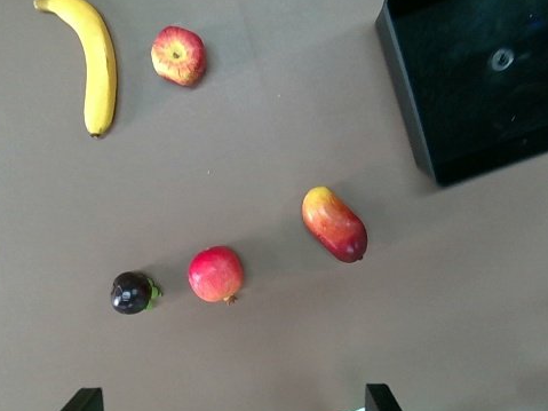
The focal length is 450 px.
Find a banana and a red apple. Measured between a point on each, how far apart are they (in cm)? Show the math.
Banana: at (72, 8), depth ~ 57.7 cm
Red apple: at (176, 52), depth ~ 55.7 cm
Gap in the image plane ~ 15.6 cm
Depth gap = 57.7 - 55.7 = 2.0 cm
Straight-line distance = sqrt(gap in the image plane**2 + depth gap**2) = sqrt(15.6**2 + 2.0**2) = 15.7 cm
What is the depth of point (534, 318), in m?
0.70
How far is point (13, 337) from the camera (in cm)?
71.4
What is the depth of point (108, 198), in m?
0.66
